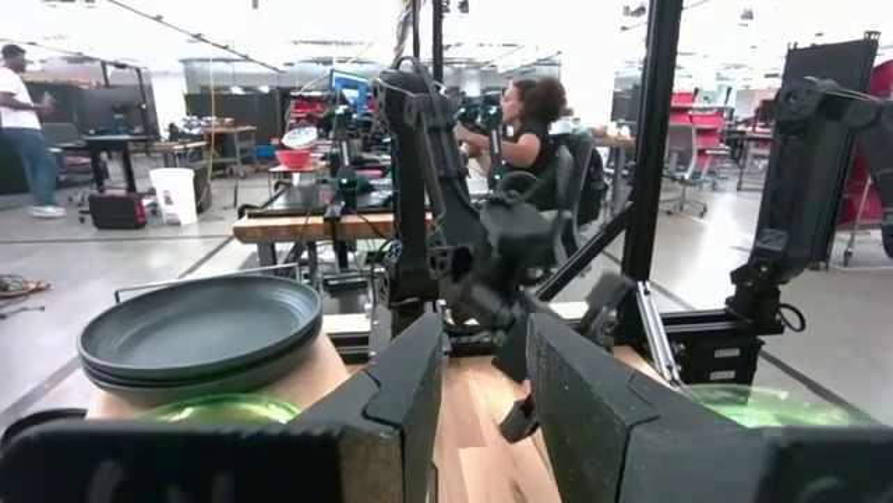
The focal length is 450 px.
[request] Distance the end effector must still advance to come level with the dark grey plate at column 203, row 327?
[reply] 28.6 centimeters
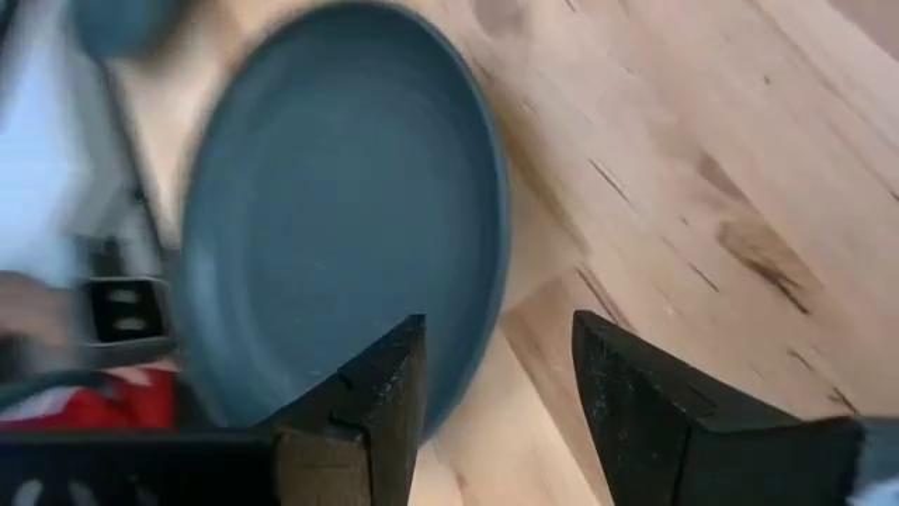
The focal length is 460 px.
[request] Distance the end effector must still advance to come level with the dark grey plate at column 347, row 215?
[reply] 10.7 centimeters
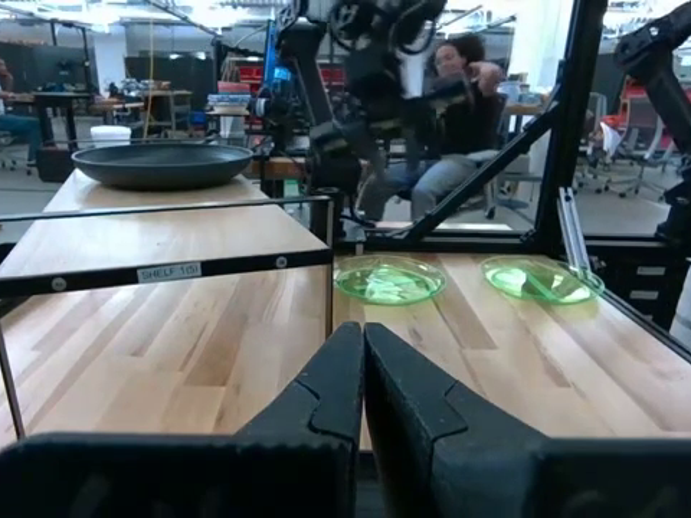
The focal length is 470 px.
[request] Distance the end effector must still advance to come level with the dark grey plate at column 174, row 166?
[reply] 32.9 centimeters
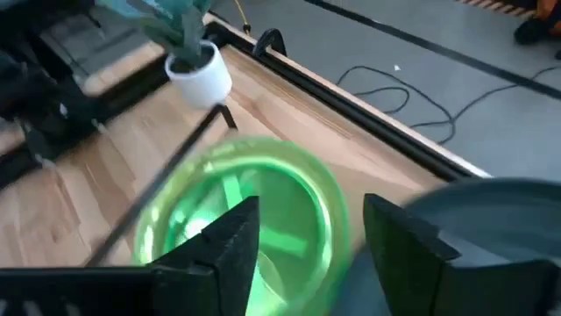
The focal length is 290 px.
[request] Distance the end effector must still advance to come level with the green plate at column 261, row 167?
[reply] 12.3 centimeters
